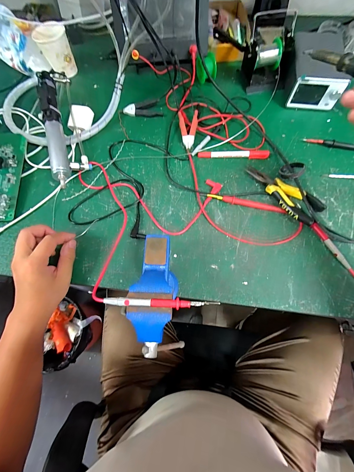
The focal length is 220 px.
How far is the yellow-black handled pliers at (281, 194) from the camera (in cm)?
39.3
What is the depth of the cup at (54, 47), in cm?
51.7
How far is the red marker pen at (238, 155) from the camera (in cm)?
43.3
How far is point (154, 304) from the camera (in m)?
0.246
